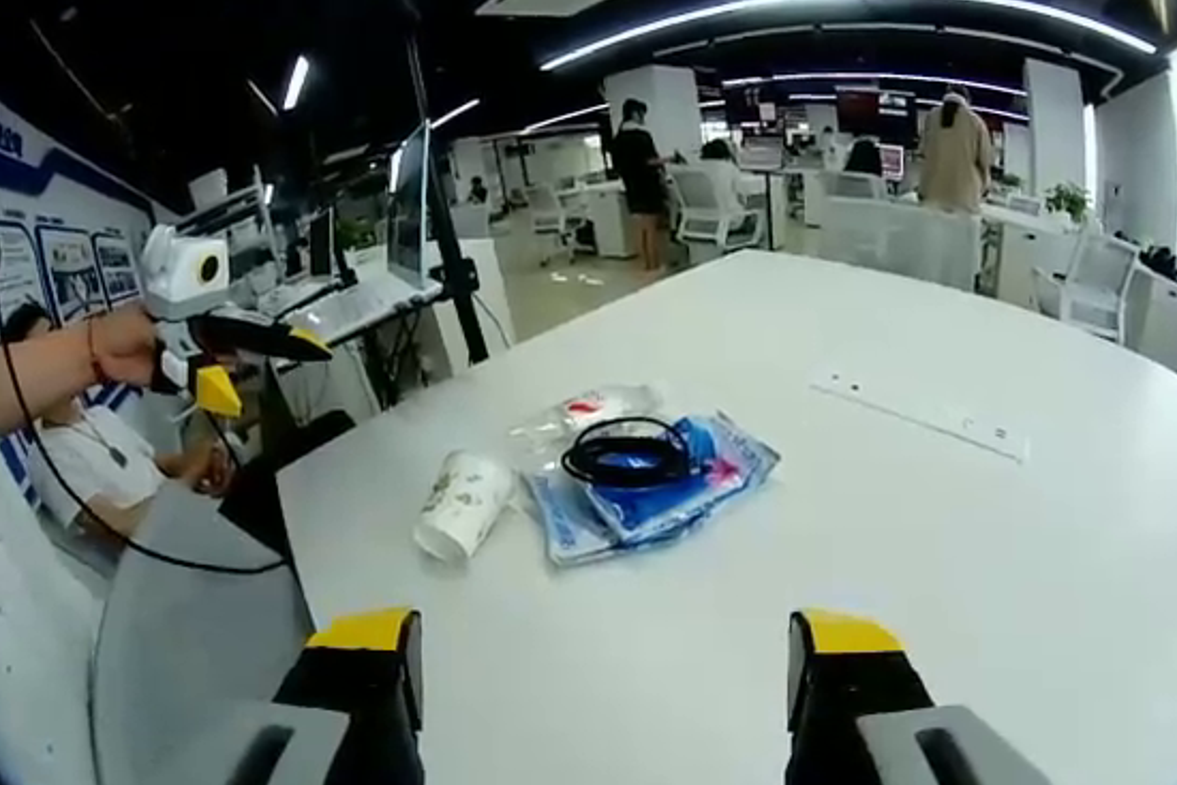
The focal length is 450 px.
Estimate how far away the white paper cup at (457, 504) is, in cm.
37.2
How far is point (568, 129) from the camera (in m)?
5.133
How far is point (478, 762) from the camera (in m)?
0.209
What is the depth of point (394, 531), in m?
0.405
